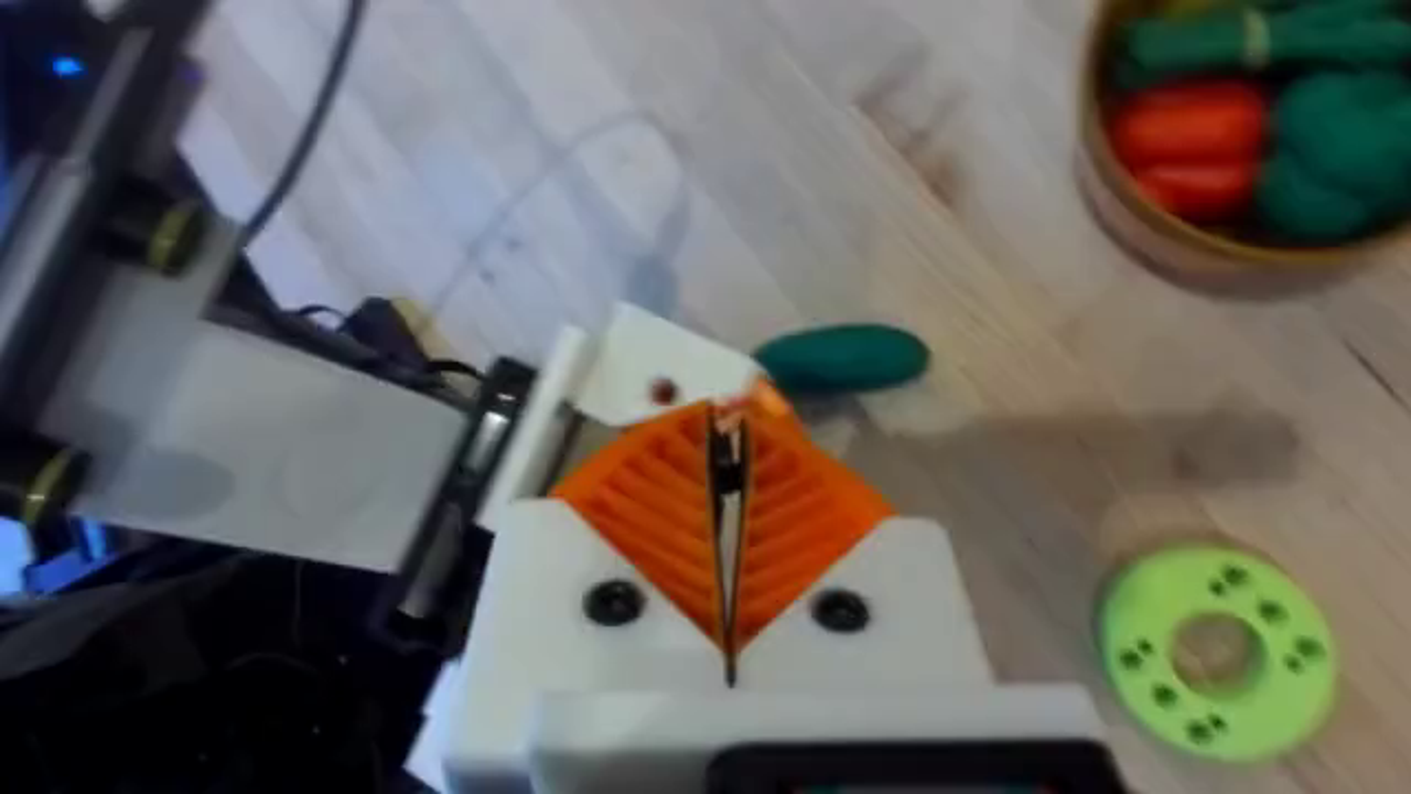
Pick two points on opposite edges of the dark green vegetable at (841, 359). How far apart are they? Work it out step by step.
Physical span ≈ 3.3 cm
Opposite edges: (836, 326), (847, 393)
Span in the image = √((847 - 836)² + (393 - 326)²) = 68 px
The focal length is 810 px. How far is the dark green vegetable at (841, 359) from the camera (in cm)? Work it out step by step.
Depth = focal length · physical span / span in the image = 810 · 3.3 / 68 = 39.3 cm
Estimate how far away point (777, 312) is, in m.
0.43
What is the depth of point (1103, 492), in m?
0.38
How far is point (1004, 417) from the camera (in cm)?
39.5
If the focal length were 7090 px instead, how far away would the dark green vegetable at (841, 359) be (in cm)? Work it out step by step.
Depth = focal length · physical span / span in the image = 7090 · 3.3 / 68 = 344.1 cm
